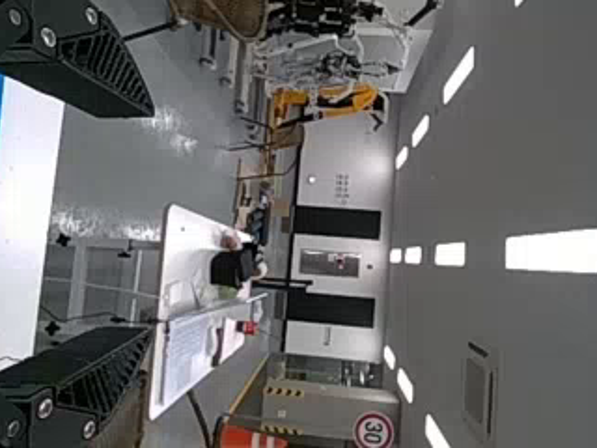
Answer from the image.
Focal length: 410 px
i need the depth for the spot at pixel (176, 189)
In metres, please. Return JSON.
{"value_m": 3.077}
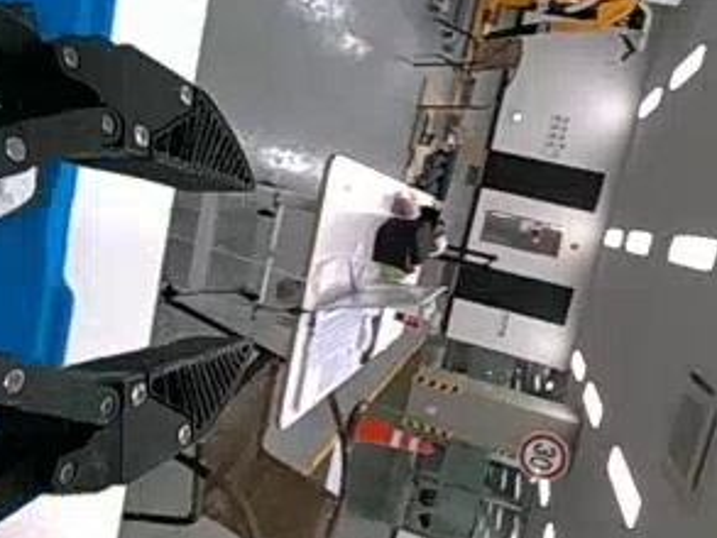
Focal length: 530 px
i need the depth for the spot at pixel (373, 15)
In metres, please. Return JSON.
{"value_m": 3.173}
